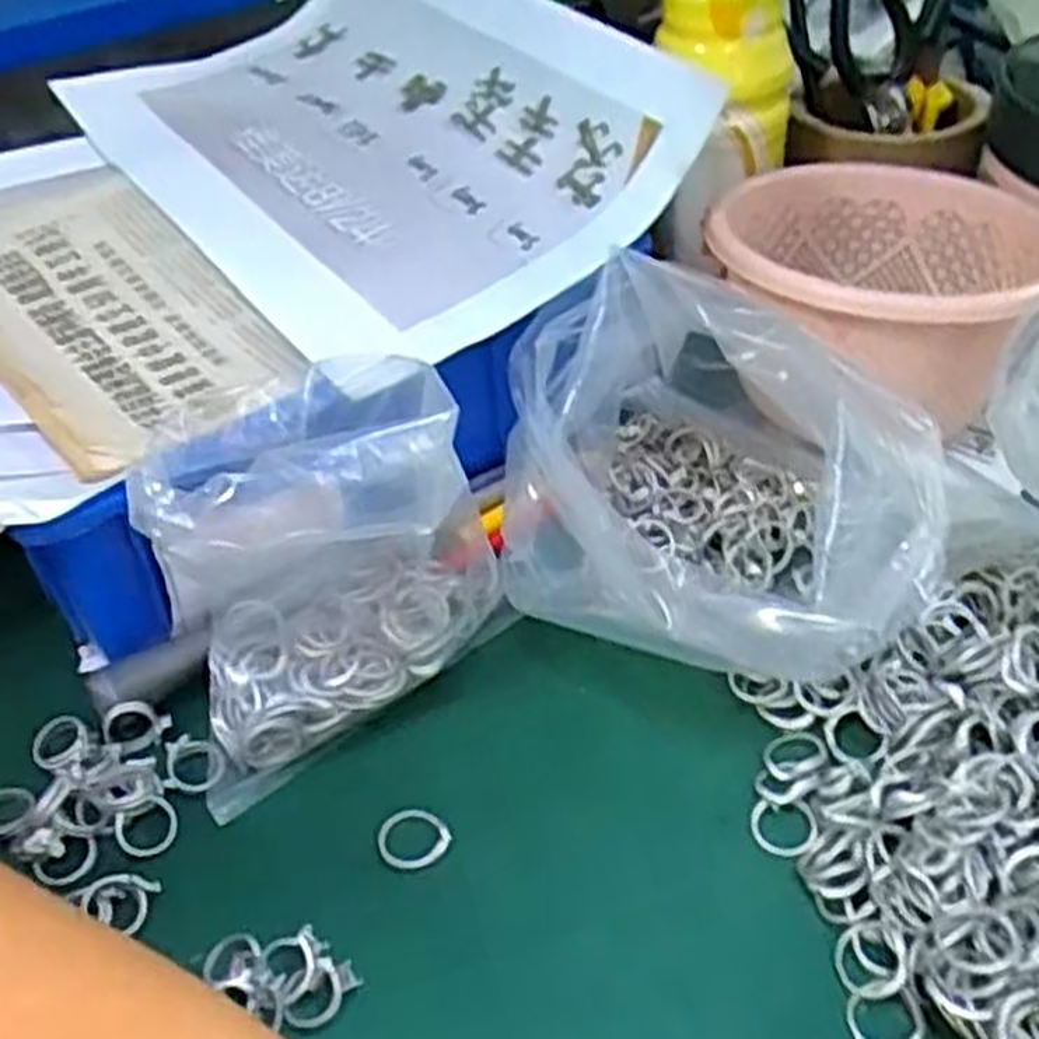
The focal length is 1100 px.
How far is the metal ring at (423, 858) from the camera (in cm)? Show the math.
Endpoints: (375, 840), (453, 840)
Real span ≈ 2.5 cm
Span in the image = 453 − 375 = 78 px
Distance = focal length × real span ÷ span in the image = 1100 × 2.5 ÷ 78 = 35.3 cm
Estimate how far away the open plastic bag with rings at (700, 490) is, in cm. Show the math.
Endpoints: (506, 464), (943, 464)
Real span ≈ 16.5 cm
Span in the image = 943 − 506 = 437 px
Distance = focal length × real span ÷ span in the image = 1100 × 16.5 ÷ 437 = 41.5 cm
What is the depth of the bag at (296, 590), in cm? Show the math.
Endpoints: (414, 360), (220, 822)
Real span ≈ 17.7 cm
Span in the image = √((414 − 220)² + (822 − 360)²) = 501 px
Distance = focal length × real span ÷ span in the image = 1100 × 17.7 ÷ 501 = 38.9 cm
